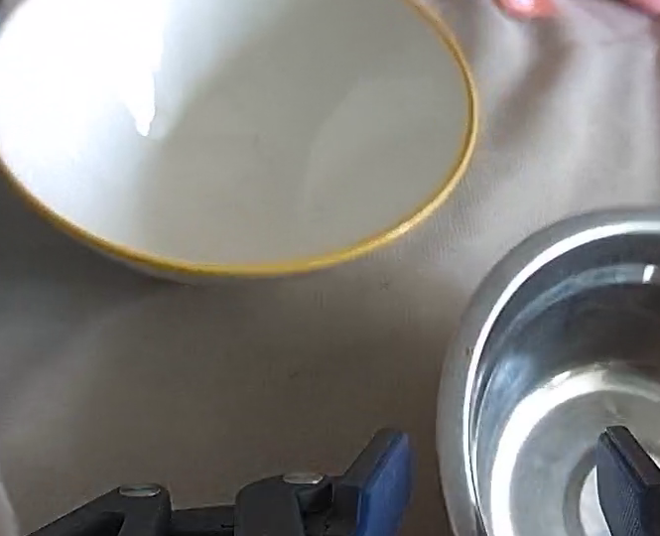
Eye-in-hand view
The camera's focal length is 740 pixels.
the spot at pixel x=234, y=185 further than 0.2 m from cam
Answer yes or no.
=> yes
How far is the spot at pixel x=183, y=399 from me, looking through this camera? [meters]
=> 0.223 m
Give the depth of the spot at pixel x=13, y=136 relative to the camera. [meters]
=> 0.200 m
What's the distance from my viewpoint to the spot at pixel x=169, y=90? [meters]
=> 0.267 m
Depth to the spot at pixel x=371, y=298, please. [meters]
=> 0.256 m
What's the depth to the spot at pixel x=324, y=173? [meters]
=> 0.268 m
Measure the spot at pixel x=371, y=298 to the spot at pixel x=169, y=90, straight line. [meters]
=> 0.107 m
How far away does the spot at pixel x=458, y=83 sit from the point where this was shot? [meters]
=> 0.231 m
